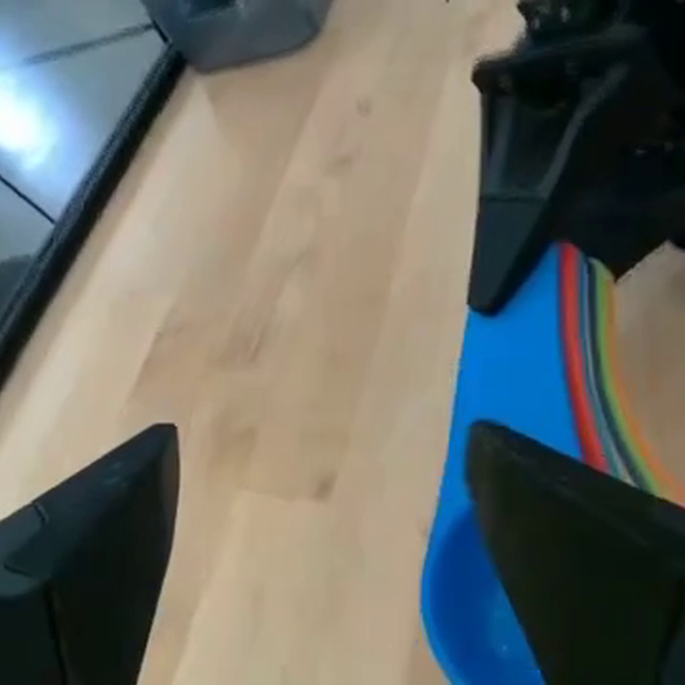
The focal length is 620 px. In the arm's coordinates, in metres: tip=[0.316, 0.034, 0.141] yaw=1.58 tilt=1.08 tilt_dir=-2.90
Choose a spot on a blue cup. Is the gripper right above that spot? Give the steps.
Blue cup: at (476, 594)
Going straight down, the gripper lands at: (468, 650)
Gap right in the picture ≈ 0.013 m
Gap up in the picture ≈ -0.003 m
Picture right, in the arm's axes = (cos(yaw), sin(yaw)) = (cos(1.58), sin(1.58)) = (-0.009, 1.000)
Picture up, in the arm's axes = (-sin(yaw), cos(yaw)) = (-1.000, -0.009)
Move = gap right × picture right + gap up × picture up = 0.013 × (-0.009, 1.000) + (-0.003) × (-1.000, -0.009) = (0.003, 0.013) m
Target = tip + move = (0.316, 0.034) + (0.003, 0.013) = (0.319, 0.047) m
Length of the move = √(0.003² + 0.013²) = 0.013 m
Lined up (within 0.02 m)? 0.013 < 0.02, so yes
